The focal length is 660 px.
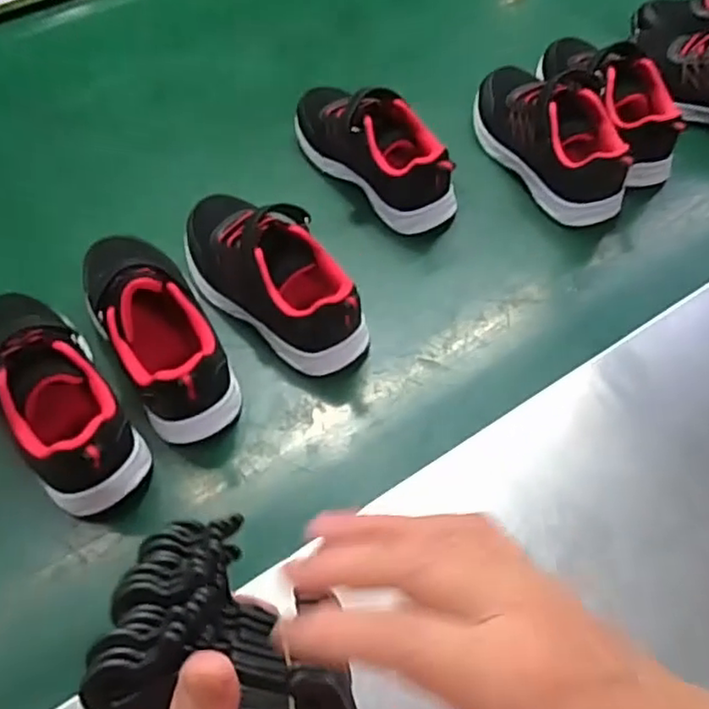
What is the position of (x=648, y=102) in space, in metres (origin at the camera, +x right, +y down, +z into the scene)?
(0.269, -0.231, 0.602)

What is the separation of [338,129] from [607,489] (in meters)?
0.384

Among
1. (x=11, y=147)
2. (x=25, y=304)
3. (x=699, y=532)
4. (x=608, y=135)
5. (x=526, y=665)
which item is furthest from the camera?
(x=11, y=147)

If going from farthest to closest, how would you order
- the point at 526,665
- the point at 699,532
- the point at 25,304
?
the point at 25,304 → the point at 699,532 → the point at 526,665

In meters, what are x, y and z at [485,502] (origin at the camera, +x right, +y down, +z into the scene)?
(0.083, 0.094, 0.416)

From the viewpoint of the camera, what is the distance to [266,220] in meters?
0.509

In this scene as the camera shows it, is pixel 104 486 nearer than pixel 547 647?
No

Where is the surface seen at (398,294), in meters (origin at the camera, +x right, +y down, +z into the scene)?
(0.037, -0.051, 0.553)

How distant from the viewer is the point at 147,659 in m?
0.216

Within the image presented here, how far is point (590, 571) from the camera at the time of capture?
39.1cm

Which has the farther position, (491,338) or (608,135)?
(608,135)

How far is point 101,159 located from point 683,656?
0.657 meters

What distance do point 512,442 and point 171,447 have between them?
243 millimetres

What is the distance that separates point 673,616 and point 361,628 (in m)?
0.260

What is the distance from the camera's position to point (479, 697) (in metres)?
0.187

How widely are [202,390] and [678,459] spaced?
1.054 feet

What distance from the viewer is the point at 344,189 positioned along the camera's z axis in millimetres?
626

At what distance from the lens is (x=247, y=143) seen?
67.9 cm

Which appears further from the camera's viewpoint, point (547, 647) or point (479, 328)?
point (479, 328)

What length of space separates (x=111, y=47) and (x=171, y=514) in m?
0.587

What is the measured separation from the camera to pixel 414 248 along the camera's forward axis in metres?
0.584

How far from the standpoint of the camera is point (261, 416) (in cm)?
49.1

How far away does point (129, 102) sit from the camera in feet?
2.322
